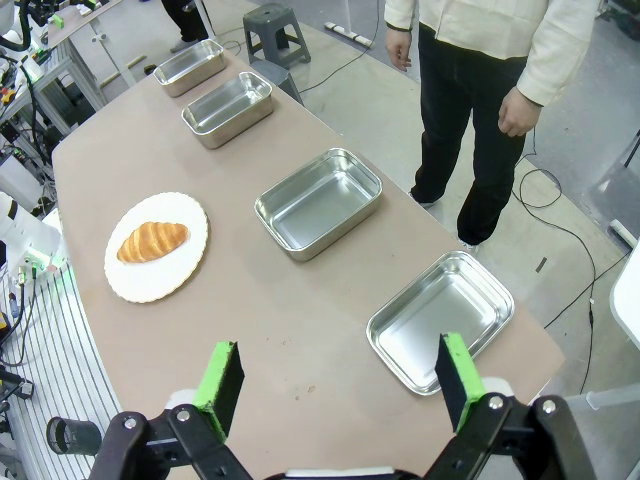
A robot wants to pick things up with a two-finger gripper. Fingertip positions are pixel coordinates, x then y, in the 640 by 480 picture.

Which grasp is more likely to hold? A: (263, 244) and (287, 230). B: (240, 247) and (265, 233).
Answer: A

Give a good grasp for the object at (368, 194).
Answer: [[346, 186], [385, 175]]

